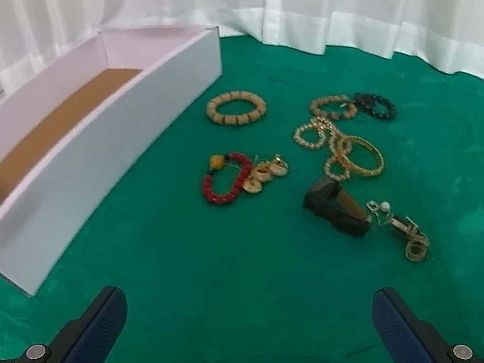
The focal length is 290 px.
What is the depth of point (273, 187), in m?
0.335
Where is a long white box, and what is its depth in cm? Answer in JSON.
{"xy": [100, 158], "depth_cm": 31.0}
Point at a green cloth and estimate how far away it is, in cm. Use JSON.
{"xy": [251, 295], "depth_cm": 25.5}
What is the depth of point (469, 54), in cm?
51.2
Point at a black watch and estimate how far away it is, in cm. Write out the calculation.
Position in the image: (338, 211)
Edges: (310, 187), (370, 227)
Size in pixels = √((370 - 310)² + (227 - 187)²) = 72 px
Actual size ≈ 7.4 cm
Depth = focal length · actual size / size in pixels = 290 · 7.4 / 72 = 29.8 cm
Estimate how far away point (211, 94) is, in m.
0.471
